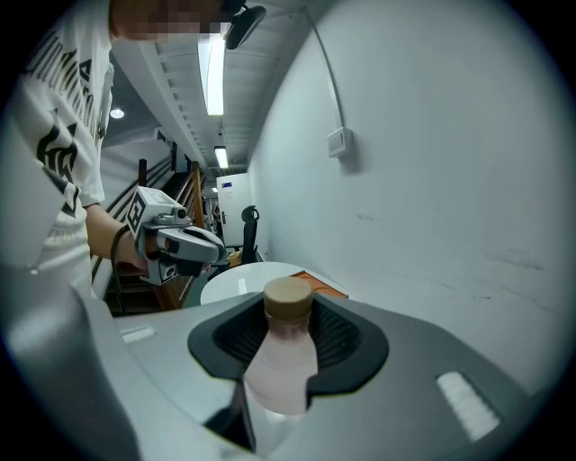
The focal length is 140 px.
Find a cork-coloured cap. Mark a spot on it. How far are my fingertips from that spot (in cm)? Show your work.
Where the fingertips would meet: at (280, 291), depth ~ 10.7 cm
Cork-coloured cap: at (286, 295), depth ~ 7.0 cm
Ahead = object depth - fingertip depth = 7.0 - 10.7 = -3.7 cm
Right of the fingertips ~ 0.6 cm
Down from the fingertips ~ -1.6 cm
Total distance = sqrt(ahead**2 + right**2 + down**2) = sqrt((-3.7)**2 + 0.6**2 + (-1.6)**2) = 4.1 cm
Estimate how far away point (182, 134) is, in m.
1.601
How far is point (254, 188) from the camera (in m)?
2.652
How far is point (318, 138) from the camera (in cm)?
59.0
